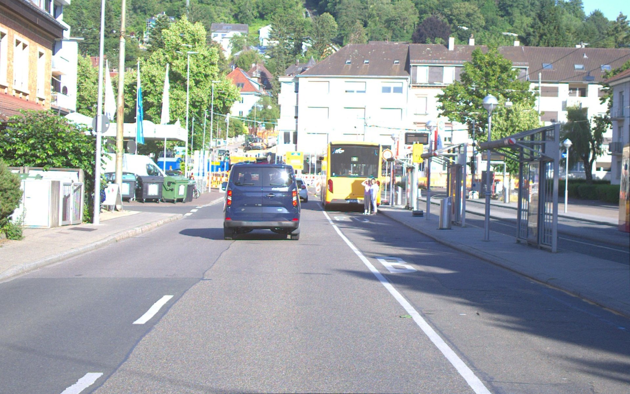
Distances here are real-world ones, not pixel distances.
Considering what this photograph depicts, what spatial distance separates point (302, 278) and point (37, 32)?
29257mm

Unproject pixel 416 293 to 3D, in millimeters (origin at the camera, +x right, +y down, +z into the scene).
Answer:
(1466, 1396, 15830)

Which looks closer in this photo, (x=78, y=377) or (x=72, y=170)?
(x=78, y=377)

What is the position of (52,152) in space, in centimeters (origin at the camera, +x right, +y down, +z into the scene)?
(-780, -120, 3373)

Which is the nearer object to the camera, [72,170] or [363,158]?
[72,170]

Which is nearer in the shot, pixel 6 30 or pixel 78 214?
pixel 78 214

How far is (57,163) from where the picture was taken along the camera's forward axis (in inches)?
1348

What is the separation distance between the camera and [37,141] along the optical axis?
34162mm

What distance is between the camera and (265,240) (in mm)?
28951

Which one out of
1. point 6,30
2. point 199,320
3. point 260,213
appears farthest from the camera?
point 6,30

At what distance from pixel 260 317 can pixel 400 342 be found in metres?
2.38

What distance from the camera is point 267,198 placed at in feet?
91.9

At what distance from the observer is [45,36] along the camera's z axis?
45376 mm

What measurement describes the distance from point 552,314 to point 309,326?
138 inches

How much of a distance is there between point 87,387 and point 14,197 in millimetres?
16172

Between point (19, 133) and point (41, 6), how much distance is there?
9.44 metres

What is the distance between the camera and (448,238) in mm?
31082

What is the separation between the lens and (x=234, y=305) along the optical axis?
14.0 m

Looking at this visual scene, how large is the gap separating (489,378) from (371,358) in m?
1.17

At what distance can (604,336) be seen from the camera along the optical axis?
38.4 feet

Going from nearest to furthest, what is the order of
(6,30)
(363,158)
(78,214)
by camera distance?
1. (78,214)
2. (6,30)
3. (363,158)

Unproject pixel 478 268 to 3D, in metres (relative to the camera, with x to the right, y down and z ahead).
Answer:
(3.07, 1.39, 20.89)

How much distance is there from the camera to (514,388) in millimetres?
8634
